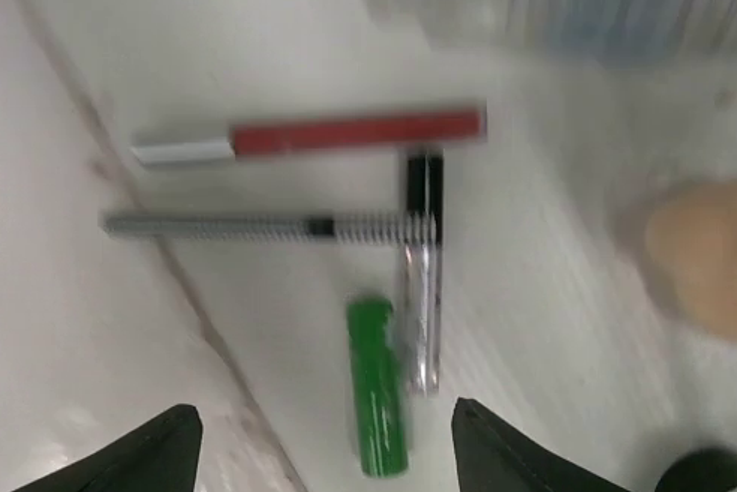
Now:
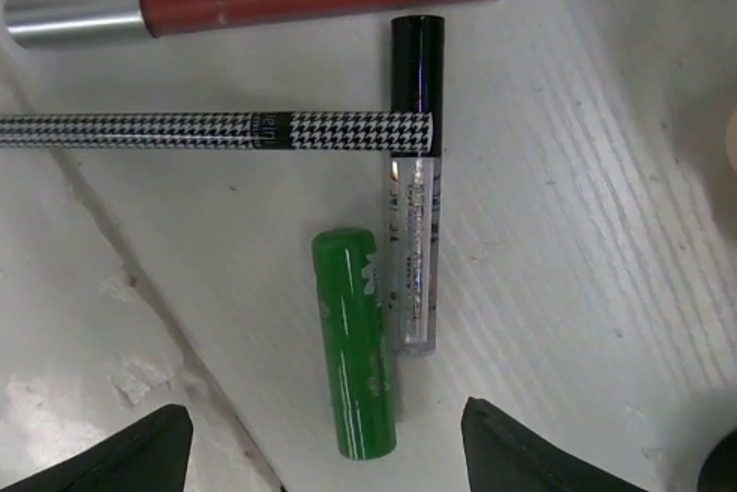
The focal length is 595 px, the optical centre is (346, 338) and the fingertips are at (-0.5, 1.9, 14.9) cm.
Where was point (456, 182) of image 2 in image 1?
[454, 268]
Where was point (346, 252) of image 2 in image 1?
[372, 312]
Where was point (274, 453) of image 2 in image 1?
[309, 476]
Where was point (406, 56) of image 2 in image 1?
[417, 176]
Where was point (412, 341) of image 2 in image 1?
[421, 384]
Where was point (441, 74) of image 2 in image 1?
[441, 189]
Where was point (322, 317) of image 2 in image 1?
[352, 365]
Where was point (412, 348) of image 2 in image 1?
[421, 390]
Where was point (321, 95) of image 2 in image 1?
[356, 204]
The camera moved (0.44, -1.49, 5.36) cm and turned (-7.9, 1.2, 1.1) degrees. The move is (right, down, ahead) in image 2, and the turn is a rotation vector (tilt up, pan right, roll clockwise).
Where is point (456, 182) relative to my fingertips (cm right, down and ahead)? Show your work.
Same point in image 1: (454, 268)
Lens distortion: small, but the parallax is too slight for a reliable depth
Estimated depth ≈ 16.5 cm
Right of the camera = (x − centre x) × depth ÷ focal length = (456 − 346) × 16.5 ÷ 595 = 3.1 cm
Down from the camera = (y − centre y) × depth ÷ focal length = (182 − 338) × 16.5 ÷ 595 = -4.3 cm
Offset = (right, down, depth) − fingertips = (3.1, -4.3, 16.5) − (-0.5, 1.9, 14.9) = (3.6, -6.2, 1.6) cm
Between the fingers? no
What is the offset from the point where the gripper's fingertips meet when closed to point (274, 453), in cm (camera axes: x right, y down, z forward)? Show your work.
Same point in image 1: (309, 476)
Lens distortion: small
Corrected for the turn = (309, 476) rotated by (7.9, -1.2, -1.1) degrees = (299, 393)
Parallax in y = 393 − 453 = -60 px
Pixels from centre = 393 − 338 = 55 px
Depth = (focal length × move down − pixels from centre × move ahead) ÷ parallax = (595 × (-1.49) − 55 × 5.36) ÷ (-60) = (-886.55 − 294.8) ÷ (-60) = -1181.35 ÷ (-60) = 19.7 cm
Right of the camera = (x − centre x) × depth ÷ focal length = (274 − 346) × 19.7 ÷ 595 = -2.4 cm
Down from the camera = (y − centre y) × depth ÷ focal length = (453 − 338) × 19.7 ÷ 595 = 3.8 cm
Offset = (right, down, depth) − fingertips = (-2.4, 3.8, 19.7) − (-0.5, 1.9, 14.9) = (-1.9, 1.9, 4.8) cm
Between the fingers? no
